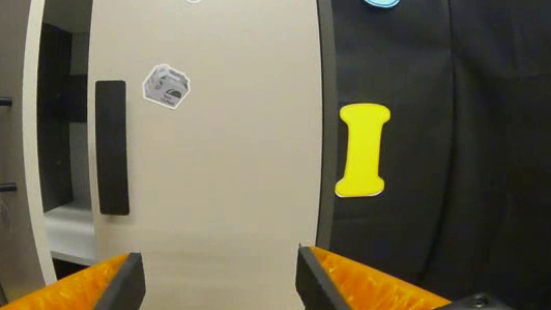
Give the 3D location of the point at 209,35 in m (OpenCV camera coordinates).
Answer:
(-0.070, -0.149, 0.341)

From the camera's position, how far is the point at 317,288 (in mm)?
124

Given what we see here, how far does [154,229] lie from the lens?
0.362 m

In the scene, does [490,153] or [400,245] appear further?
[400,245]

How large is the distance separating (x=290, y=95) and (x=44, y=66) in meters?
0.481

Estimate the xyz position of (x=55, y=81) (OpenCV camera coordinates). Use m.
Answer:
(-0.434, -0.156, 0.539)

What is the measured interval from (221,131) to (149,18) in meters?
0.169

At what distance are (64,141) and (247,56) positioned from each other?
0.480m

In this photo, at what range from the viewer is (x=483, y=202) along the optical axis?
94.6 cm

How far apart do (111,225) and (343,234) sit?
1003 millimetres

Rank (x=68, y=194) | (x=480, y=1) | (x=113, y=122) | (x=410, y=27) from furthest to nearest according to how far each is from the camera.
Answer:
(x=410, y=27) > (x=480, y=1) > (x=68, y=194) > (x=113, y=122)

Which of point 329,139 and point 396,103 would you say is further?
point 396,103

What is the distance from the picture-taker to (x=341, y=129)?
3.763 feet

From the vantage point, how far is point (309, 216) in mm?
385

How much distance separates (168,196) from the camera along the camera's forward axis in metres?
0.358

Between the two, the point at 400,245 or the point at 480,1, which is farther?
the point at 400,245

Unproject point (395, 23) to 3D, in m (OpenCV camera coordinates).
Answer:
(0.459, -0.514, 1.074)

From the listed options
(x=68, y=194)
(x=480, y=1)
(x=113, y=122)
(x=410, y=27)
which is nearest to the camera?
(x=113, y=122)

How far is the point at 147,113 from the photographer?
0.341 metres

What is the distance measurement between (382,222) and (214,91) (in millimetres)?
1064

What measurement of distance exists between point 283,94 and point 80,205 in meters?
0.513

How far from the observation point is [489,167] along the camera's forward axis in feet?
3.053

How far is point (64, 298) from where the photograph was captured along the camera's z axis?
95 millimetres
